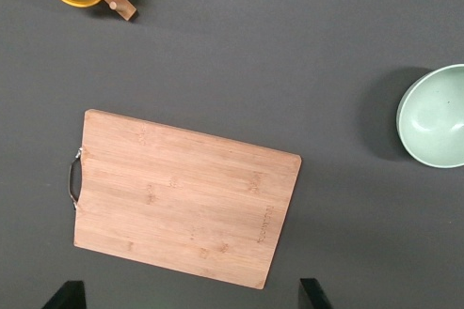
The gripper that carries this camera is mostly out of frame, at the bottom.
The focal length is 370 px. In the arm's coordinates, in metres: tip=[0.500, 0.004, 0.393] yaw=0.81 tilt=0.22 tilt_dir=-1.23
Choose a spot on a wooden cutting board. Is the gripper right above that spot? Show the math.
Wooden cutting board: at (179, 199)
Where the gripper would land: (235, 132)
Error right in the picture ≈ -0.089 m
Error up in the picture ≈ -0.105 m
Picture right, in the arm's axes = (cos(yaw), sin(yaw)) = (cos(0.81), sin(0.81)) = (0.689, 0.724)
Picture up, in the arm's axes = (-sin(yaw), cos(yaw)) = (-0.724, 0.689)
Move = error right × picture right + error up × picture up = -0.089 × (0.689, 0.724) + (-0.105) × (-0.724, 0.689) = (0.015, -0.137) m
Goal = tip + move = (0.500, 0.004) + (0.015, -0.137) = (0.515, -0.133) m
Distance to move = √(0.015² + (-0.137)²) = 0.138 m
Lined up (within 0.02 m)? 0.138 ≥ 0.02, so no
